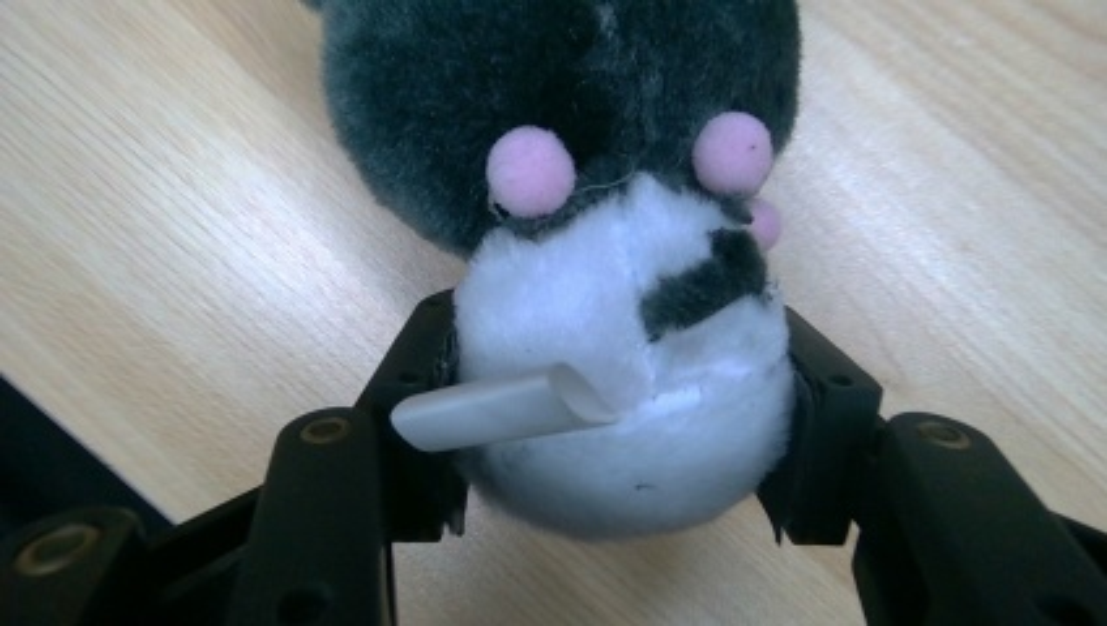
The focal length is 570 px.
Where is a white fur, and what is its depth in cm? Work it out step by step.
Location: (640, 476)
Opposite edges: (617, 198), (633, 534)
Apparent size = √((633 − 617)² + (534 − 198)²) = 336 px
True size ≈ 3.9 cm
Depth = focal length × true size / apparent size = 570 × 3.9 / 336 = 6.6 cm
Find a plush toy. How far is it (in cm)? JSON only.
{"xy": [562, 129], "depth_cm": 6.3}
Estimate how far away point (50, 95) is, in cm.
12.8
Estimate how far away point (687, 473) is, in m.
0.06
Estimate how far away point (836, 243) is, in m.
0.12
